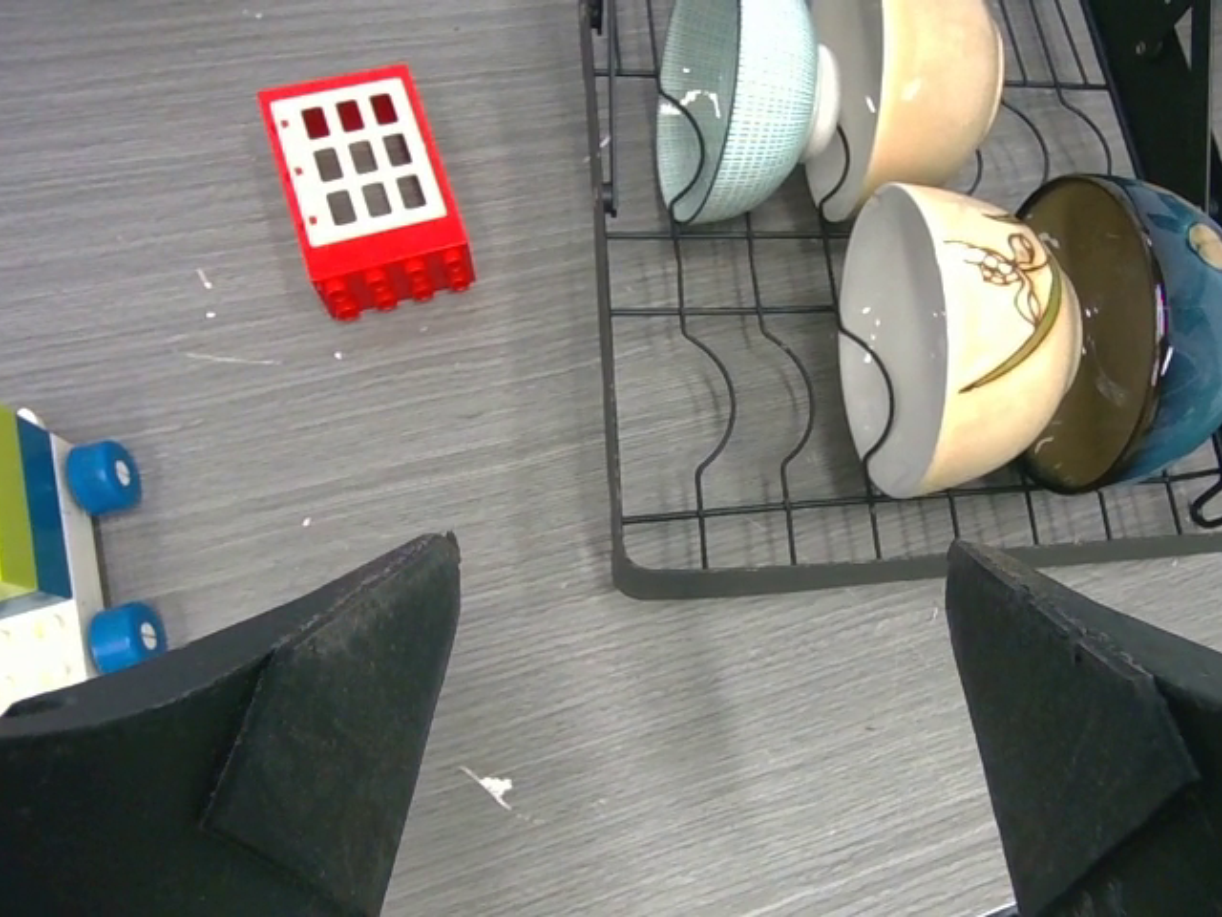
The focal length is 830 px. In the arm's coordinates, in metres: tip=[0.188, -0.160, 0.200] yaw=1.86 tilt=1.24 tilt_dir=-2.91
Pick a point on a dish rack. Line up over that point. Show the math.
Dish rack: pixel (751, 507)
Going straight down, the gripper lands at: (625, 677)
Offset right in the image ≈ 0.048 m
Offset up in the image ≈ 0.067 m
Image right, in the arm's axes = (cos(yaw), sin(yaw)) = (cos(1.86), sin(1.86)) = (-0.285, 0.958)
Image up, in the arm's axes = (-sin(yaw), cos(yaw)) = (-0.958, -0.285)
Move = offset right × image right + offset up × image up = 0.048 × (-0.285, 0.958) + 0.067 × (-0.958, -0.285) = (-0.078, 0.027) m
New position = tip + move = (0.188, -0.160) + (-0.078, 0.027) = (0.110, -0.133) m
Distance to move = √((-0.078)² + 0.027²) = 0.083 m
Lined up before the move (within 0.02 m)? 0.083 ≥ 0.02, so no
